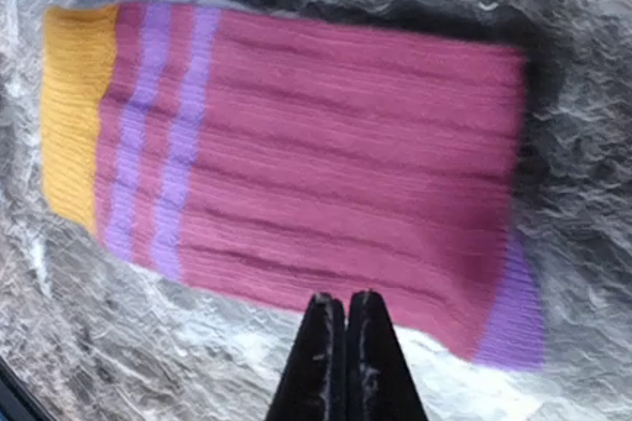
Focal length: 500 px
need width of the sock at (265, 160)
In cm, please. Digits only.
8.0
